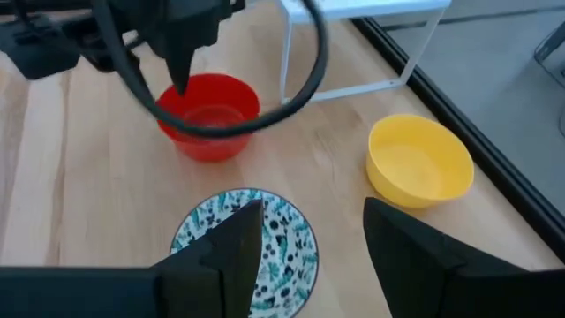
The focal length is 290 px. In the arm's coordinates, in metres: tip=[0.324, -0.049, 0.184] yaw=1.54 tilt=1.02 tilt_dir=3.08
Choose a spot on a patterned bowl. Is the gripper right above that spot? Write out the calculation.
Patterned bowl: at (287, 274)
Spot straight below the gripper: (287, 300)
Offset right in the picture ≈ 0.001 m
Offset up in the picture ≈ 0.026 m
Picture right, in the arm's axes = (cos(yaw), sin(yaw)) = (cos(1.54), sin(1.54)) = (0.031, 1.000)
Picture up, in the arm's axes = (-sin(yaw), cos(yaw)) = (-1.000, 0.031)
Move = offset right × picture right + offset up × picture up = 0.001 × (0.031, 1.000) + 0.026 × (-1.000, 0.031) = (-0.026, 0.002) m
Target = tip + move = (0.324, -0.049) + (-0.026, 0.002) = (0.298, -0.047) m
Length of the move = √((-0.026)² + 0.002²) = 0.026 m
Lined up (within 0.02 m)? 0.026 ≥ 0.02, so no
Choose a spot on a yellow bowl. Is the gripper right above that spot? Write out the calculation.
Yellow bowl: at (418, 157)
Spot straight below the gripper: (287, 300)
Offset right in the picture ≈ 0.173 m
Offset up in the picture ≈ 0.179 m
Picture right, in the arm's axes = (cos(yaw), sin(yaw)) = (cos(1.54), sin(1.54)) = (0.031, 1.000)
Picture up, in the arm's axes = (-sin(yaw), cos(yaw)) = (-1.000, 0.031)
Move = offset right × picture right + offset up × picture up = 0.173 × (0.031, 1.000) + 0.179 × (-1.000, 0.031) = (-0.174, 0.179) m
Target = tip + move = (0.324, -0.049) + (-0.174, 0.179) = (0.150, 0.130) m
Length of the move = √((-0.174)² + 0.179²) = 0.250 m
Lined up (within 0.02 m)? 0.250 ≥ 0.02, so no
